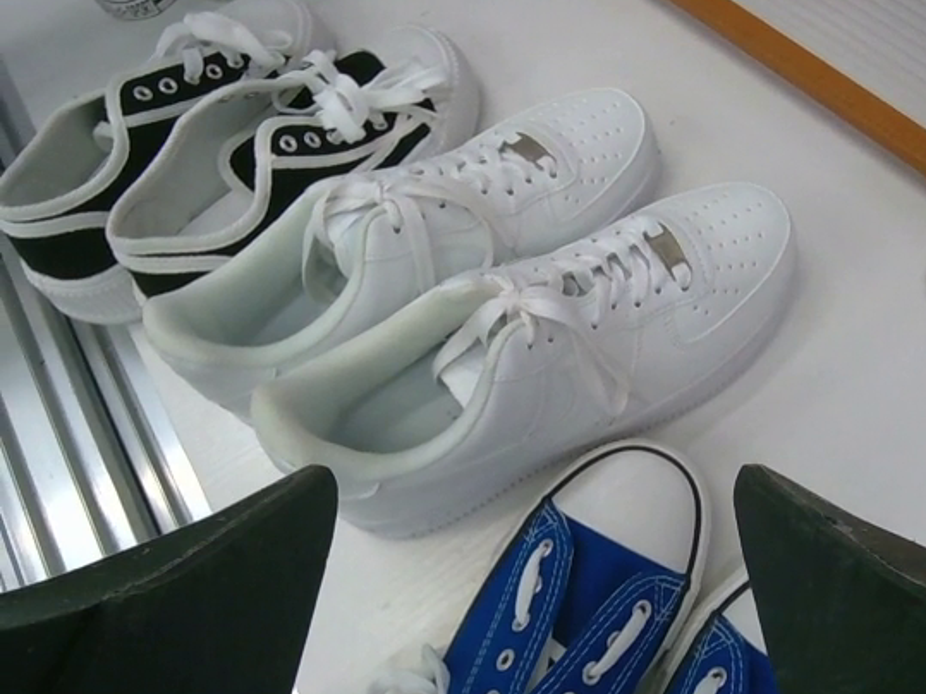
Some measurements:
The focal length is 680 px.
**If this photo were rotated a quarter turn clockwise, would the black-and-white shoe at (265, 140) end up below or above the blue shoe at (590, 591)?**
above

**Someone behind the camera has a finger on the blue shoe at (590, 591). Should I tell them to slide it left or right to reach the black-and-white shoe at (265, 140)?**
left

